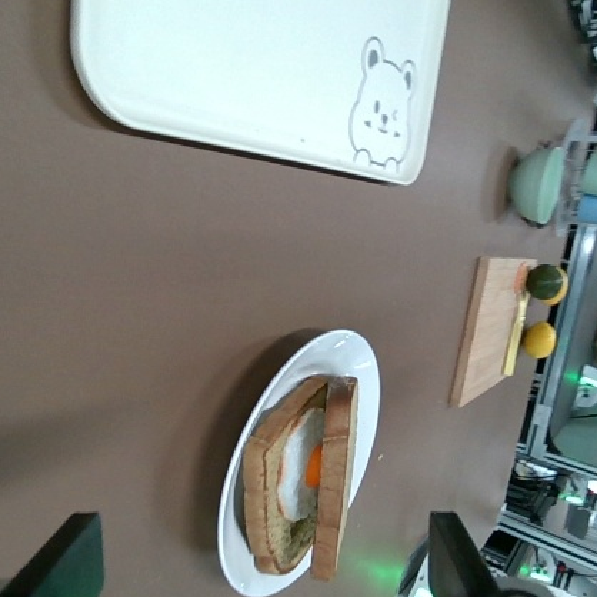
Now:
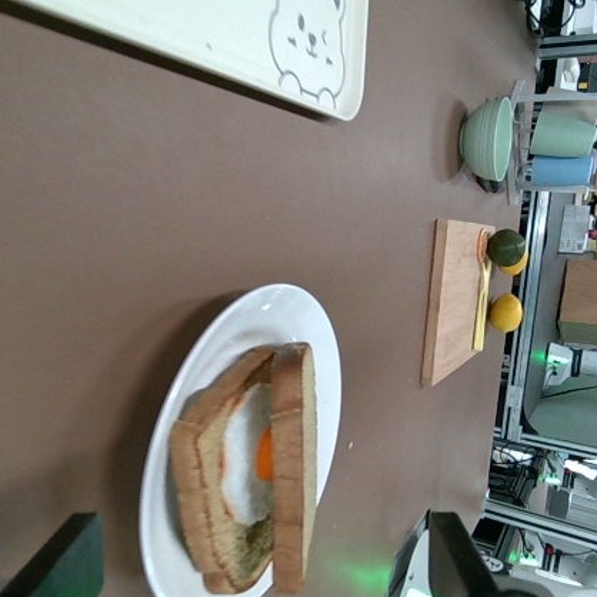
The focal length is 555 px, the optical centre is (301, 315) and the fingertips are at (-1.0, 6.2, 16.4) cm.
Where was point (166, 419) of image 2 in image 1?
[244, 437]
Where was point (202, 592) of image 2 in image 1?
[253, 570]
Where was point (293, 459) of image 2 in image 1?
[337, 475]
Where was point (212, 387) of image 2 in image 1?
[276, 409]
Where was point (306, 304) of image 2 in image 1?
[358, 347]
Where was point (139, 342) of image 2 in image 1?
[227, 373]
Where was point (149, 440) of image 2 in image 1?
[232, 453]
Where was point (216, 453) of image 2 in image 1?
[277, 463]
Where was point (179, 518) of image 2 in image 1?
[243, 512]
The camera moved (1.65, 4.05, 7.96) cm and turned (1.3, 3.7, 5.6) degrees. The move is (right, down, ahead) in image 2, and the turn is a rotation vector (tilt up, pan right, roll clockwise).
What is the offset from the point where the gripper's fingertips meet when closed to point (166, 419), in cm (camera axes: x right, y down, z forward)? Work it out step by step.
Match in image 1: (244, 437)
Lens distortion: small
Without the rotation = (244, 437) rotated by (-1.3, -3.7, -5.6) degrees = (220, 458)
Shift in x = 220 - 166 = 54 px
Pixels from centre = 220 - 301 = -81 px
Depth = (focal length × move right - pixels from centre × move ahead) / shift = (555 × 1.65 - (-81) × 7.96) / 54 = (915.75 - (-644.76)) / 54 = 1560.51 / 54 = 28.9 cm
Right of the camera = (x - centre x) × depth / focal length = (166 - 301) × 28.9 / 555 = -7.0 cm
Down from the camera = (y - centre y) × depth / focal length = (419 - 315) × 28.9 / 555 = 5.4 cm
Offset = (right, down, depth) - fingertips = (-7.0, 5.4, 28.9) - (-1.0, 6.2, 16.4) = (-6.0, -0.8, 12.5) cm
If I closed now, would that point be between the fingertips? no
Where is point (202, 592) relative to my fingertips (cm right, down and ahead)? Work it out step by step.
Match in image 1: (253, 570)
Lens distortion: small
Without the rotation = (253, 570) rotated by (-1.3, -3.7, -5.6) degrees = (242, 592)
Shift in x = 242 - 202 = 40 px
Pixels from centre = 242 - 301 = -59 px
Depth = (focal length × move right - pixels from centre × move ahead) / shift = (555 × 1.65 - (-59) × 7.96) / 40 = (915.75 - (-469.64)) / 40 = 1385.39 / 40 = 34.6 cm
Right of the camera ≈ -6.3 cm
Down from the camera ≈ 17.4 cm
Offset = (right, down, depth) - fingertips = (-6.3, 17.4, 34.6) - (-1.0, 6.2, 16.4) = (-5.3, 11.2, 18.2) cm
If I closed now, would that point be between the fingertips? no
